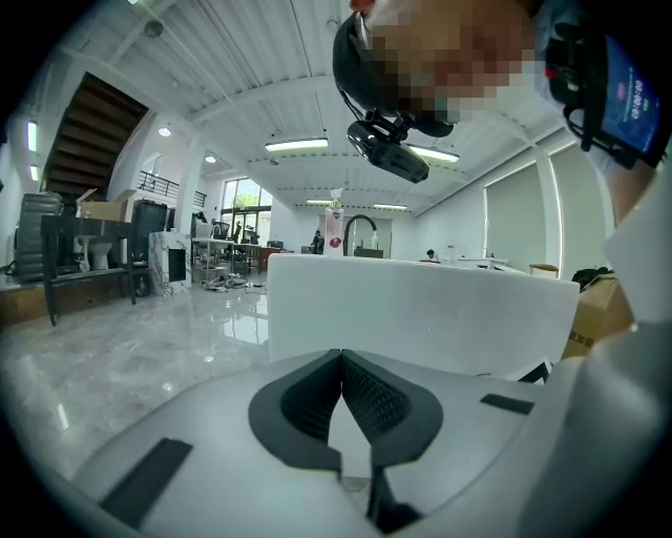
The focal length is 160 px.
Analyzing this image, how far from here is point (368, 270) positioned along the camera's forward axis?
0.20 metres

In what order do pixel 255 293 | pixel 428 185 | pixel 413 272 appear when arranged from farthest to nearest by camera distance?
pixel 428 185 > pixel 255 293 > pixel 413 272

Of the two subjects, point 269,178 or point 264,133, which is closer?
point 264,133

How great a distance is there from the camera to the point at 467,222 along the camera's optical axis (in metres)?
3.33

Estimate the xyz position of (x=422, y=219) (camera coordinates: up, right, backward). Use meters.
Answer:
(1.836, 2.927, -5.076)

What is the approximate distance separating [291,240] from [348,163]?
9.609ft

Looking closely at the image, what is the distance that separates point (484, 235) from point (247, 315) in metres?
4.58

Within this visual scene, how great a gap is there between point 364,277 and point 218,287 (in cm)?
251.3

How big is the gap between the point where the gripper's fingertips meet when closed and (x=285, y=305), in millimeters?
130

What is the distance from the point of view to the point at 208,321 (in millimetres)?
1100

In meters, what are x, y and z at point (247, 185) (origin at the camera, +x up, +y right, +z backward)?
(2.941, -3.156, -4.612)

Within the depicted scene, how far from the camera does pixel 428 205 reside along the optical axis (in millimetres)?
4584

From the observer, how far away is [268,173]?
3776 millimetres

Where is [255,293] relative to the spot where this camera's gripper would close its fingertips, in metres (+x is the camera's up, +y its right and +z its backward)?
(-0.266, -1.190, -1.969)

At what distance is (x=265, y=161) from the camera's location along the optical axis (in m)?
3.28

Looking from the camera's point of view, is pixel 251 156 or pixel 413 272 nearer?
pixel 413 272

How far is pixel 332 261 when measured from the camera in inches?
7.87

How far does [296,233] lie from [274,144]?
292.4 cm

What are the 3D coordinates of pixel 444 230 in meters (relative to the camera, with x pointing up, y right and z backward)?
(1.217, 3.155, -4.186)

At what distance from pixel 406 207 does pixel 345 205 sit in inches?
78.22

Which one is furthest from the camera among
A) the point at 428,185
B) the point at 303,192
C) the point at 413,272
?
the point at 303,192

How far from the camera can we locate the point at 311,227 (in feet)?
16.39

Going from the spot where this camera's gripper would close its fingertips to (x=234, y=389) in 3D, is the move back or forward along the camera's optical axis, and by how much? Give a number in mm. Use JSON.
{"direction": "back", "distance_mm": 35}

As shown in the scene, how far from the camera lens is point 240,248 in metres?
3.63

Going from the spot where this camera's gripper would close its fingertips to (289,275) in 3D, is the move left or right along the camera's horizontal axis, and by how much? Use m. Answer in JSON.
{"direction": "left", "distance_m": 0.075}

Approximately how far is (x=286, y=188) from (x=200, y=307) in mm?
4448

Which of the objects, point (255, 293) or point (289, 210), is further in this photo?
point (289, 210)
